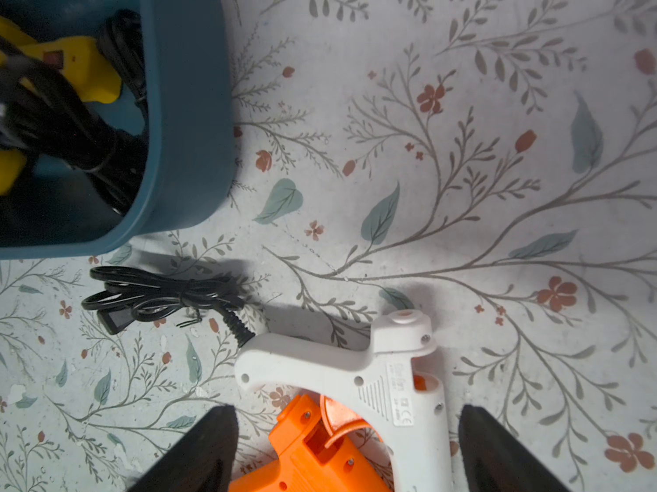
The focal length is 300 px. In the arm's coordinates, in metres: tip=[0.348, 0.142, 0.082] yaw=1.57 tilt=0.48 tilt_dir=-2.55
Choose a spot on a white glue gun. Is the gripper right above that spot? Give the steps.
White glue gun: at (339, 364)
Going straight down, the gripper lands at: (377, 360)
Error right in the image ≈ -0.021 m
Error up in the image ≈ -0.005 m
Image right, in the arm's axes = (cos(yaw), sin(yaw)) = (cos(1.57), sin(1.57)) = (0.001, 1.000)
Image up, in the arm's axes = (-sin(yaw), cos(yaw)) = (-1.000, 0.001)
Move = error right × image right + error up × image up = -0.021 × (0.001, 1.000) + (-0.005) × (-1.000, 0.001) = (0.005, -0.021) m
Target = tip + move = (0.348, 0.142) + (0.005, -0.021) = (0.353, 0.121) m
Distance to move = √(0.005² + (-0.021)²) = 0.022 m
Lined up (within 0.02 m)? 0.022 ≥ 0.02, so no
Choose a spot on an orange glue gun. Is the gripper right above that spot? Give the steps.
Orange glue gun: at (306, 459)
Going straight down, the gripper lands at: (377, 360)
Error right in the image ≈ -0.039 m
Error up in the image ≈ -0.057 m
Image right, in the arm's axes = (cos(yaw), sin(yaw)) = (cos(1.57), sin(1.57)) = (0.001, 1.000)
Image up, in the arm's axes = (-sin(yaw), cos(yaw)) = (-1.000, 0.001)
Move = error right × image right + error up × image up = -0.039 × (0.001, 1.000) + (-0.057) × (-1.000, 0.001) = (0.057, -0.039) m
Target = tip + move = (0.348, 0.142) + (0.057, -0.039) = (0.405, 0.103) m
Distance to move = √(0.057² + (-0.039)²) = 0.069 m
Lined up (within 0.02 m)? 0.069 ≥ 0.02, so no
